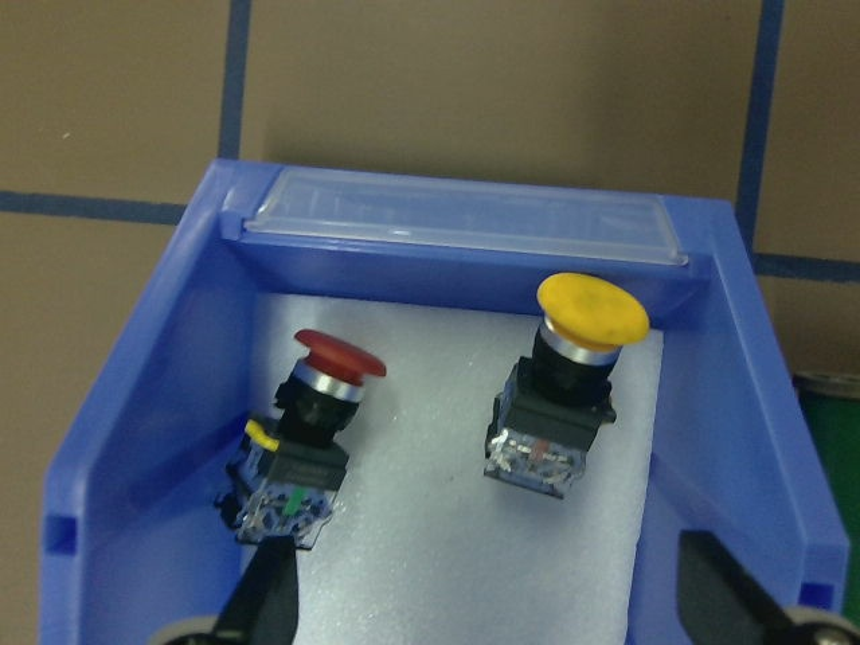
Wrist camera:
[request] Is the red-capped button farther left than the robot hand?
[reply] yes
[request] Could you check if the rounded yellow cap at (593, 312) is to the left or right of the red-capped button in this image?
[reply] right
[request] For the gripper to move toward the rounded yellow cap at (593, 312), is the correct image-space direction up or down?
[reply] up
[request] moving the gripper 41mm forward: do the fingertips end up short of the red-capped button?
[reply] yes
